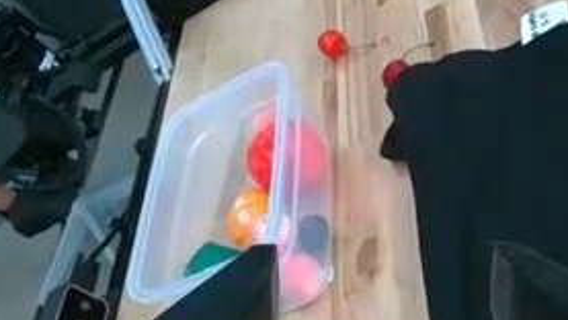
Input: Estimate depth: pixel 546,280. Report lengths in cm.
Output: 8.7
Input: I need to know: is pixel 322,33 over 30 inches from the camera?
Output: nope
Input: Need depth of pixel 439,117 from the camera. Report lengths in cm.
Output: 44.7
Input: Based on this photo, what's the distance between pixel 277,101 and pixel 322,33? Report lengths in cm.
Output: 15.8
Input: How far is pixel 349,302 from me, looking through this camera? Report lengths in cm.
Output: 43.3
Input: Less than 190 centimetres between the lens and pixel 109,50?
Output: yep
